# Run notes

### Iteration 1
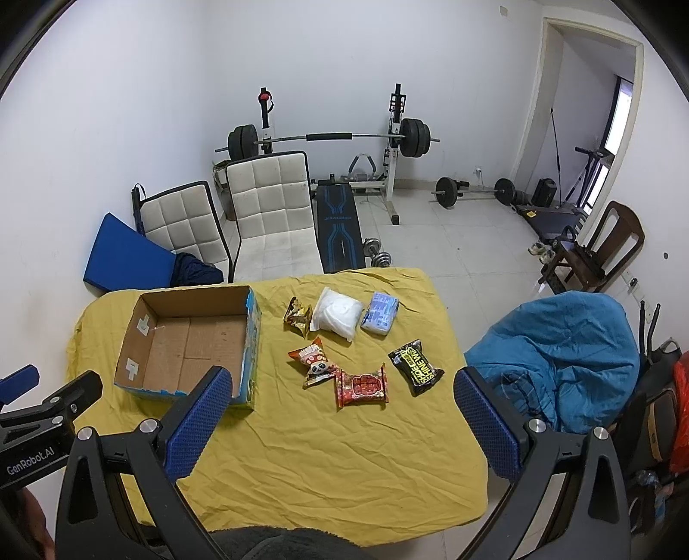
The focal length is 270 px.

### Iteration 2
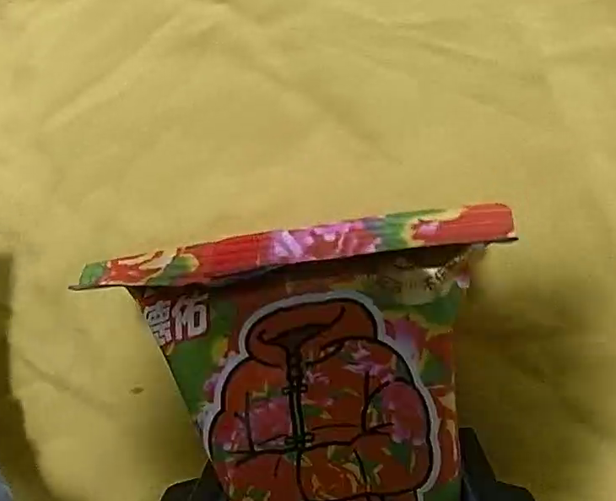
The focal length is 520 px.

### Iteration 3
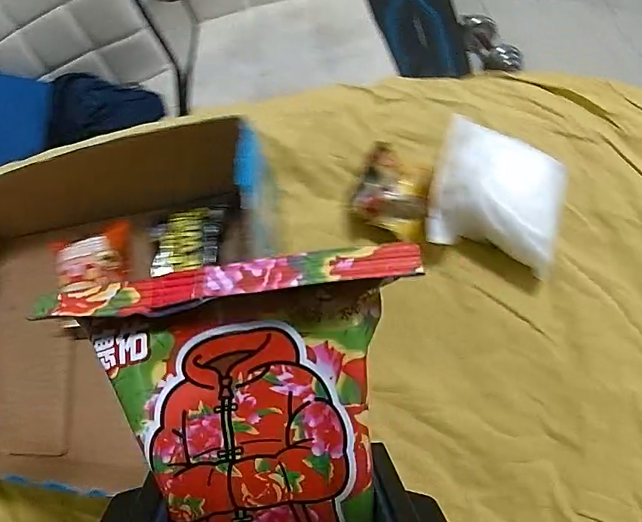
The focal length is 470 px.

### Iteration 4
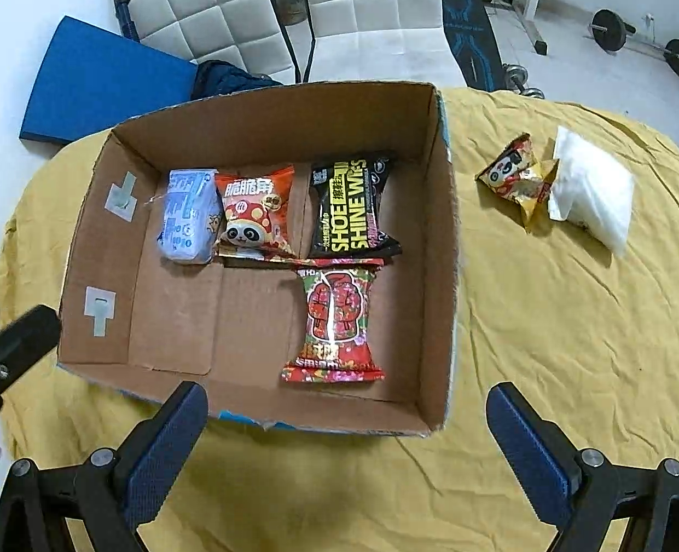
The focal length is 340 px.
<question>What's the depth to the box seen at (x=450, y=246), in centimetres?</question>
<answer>21.1</answer>
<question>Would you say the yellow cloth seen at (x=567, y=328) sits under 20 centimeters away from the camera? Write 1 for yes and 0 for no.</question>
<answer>0</answer>
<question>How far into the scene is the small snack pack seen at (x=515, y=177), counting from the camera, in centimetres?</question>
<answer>28.4</answer>
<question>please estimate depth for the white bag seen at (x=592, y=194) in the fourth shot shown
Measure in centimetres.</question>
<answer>26.1</answer>
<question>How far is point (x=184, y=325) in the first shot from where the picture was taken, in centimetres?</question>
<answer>71.3</answer>
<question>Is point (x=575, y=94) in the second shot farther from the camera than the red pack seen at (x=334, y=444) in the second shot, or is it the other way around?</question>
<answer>point (x=575, y=94) in the second shot</answer>
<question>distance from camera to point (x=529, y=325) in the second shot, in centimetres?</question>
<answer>12.2</answer>
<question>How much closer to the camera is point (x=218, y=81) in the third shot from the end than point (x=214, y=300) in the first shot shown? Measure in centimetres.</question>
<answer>57.3</answer>
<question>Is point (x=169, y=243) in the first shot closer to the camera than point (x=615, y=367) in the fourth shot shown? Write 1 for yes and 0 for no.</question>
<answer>0</answer>
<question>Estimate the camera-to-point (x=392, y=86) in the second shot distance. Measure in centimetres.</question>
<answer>12.6</answer>
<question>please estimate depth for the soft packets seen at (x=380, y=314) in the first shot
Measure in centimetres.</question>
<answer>74.7</answer>
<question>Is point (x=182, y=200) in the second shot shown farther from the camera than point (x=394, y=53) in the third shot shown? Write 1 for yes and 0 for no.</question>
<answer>0</answer>
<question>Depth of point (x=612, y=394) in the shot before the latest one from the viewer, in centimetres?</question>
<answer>31.3</answer>
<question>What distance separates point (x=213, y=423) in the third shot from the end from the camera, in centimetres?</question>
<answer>9.8</answer>
